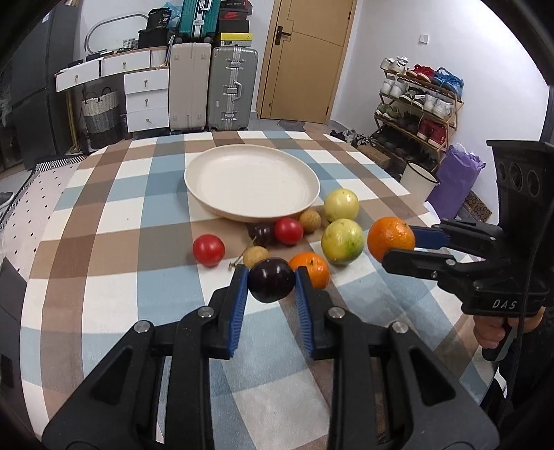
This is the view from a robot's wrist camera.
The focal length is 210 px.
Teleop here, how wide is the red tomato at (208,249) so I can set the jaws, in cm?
about 3.2cm

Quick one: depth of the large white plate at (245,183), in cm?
about 32.9cm

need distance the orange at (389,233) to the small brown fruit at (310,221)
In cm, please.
about 12.6cm

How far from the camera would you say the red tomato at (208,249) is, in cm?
about 19.8cm

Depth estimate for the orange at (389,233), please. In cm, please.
about 13.6cm

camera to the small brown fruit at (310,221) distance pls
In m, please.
about 0.256m

